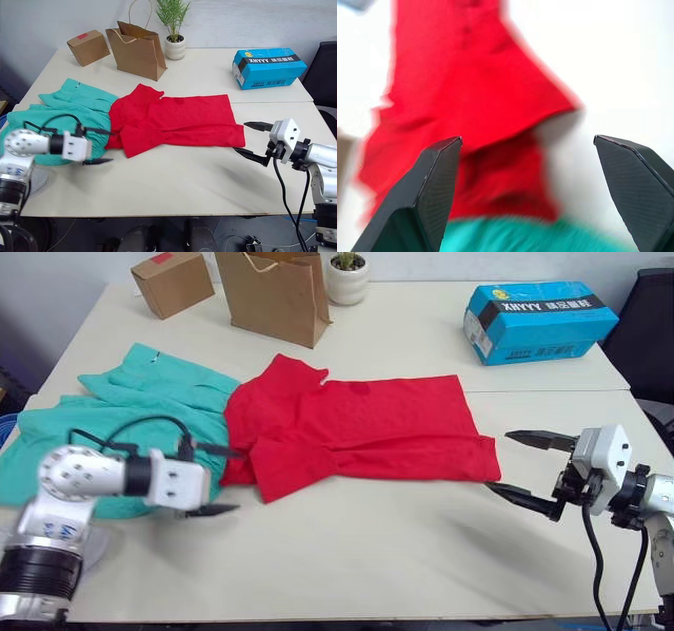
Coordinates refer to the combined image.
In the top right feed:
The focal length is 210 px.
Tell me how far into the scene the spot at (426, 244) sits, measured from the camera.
6.2 centimetres
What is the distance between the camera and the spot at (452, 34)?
22.4 centimetres
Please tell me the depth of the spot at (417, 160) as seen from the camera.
7.0 centimetres
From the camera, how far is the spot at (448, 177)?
8.0 centimetres
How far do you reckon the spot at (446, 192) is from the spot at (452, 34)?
19.6 centimetres
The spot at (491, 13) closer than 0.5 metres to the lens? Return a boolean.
True
